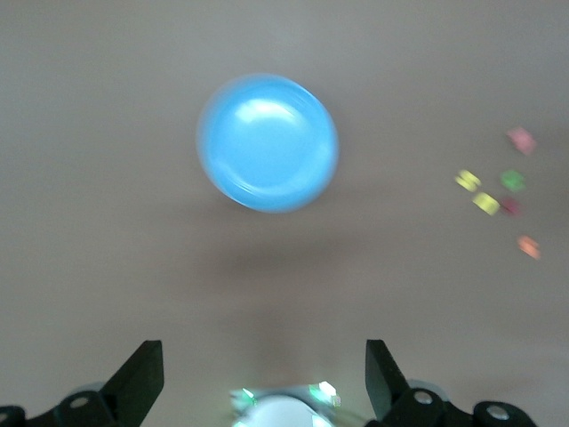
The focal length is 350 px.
(1) In this picture, how far from the camera is pixel [434, 318]? [cm] Leave out the unit.
Solution: 63.7
(2) Along the viewing direction, how far away is pixel [414, 195]? [cm] Leave out the unit.
Solution: 56.9
(3) Work out how far pixel [312, 76] is from the camera's viewpoint. [cm] Leave out the unit.
Solution: 51.1
(4) Is pixel [183, 57] at less than 30 cm from the camera?
Solution: No.
